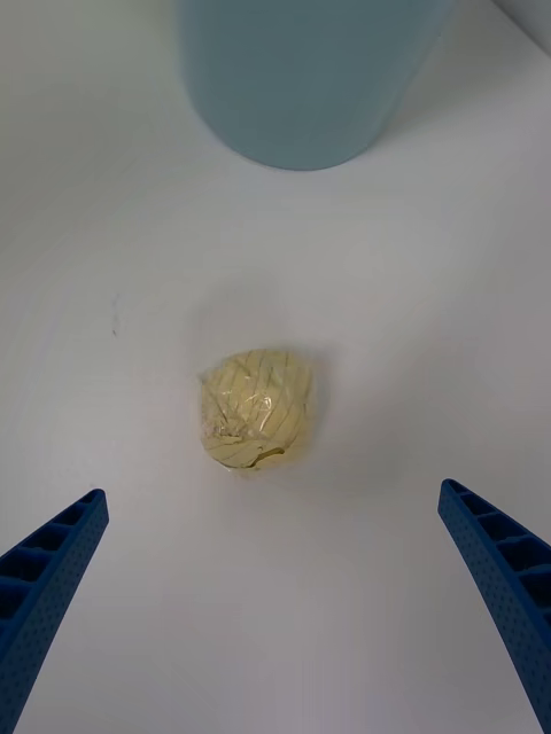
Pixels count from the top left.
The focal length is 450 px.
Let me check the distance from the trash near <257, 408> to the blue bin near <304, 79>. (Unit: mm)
159 millimetres
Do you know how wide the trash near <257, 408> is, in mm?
60 millimetres
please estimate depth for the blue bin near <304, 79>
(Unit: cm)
21 centimetres
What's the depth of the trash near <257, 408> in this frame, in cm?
22 centimetres
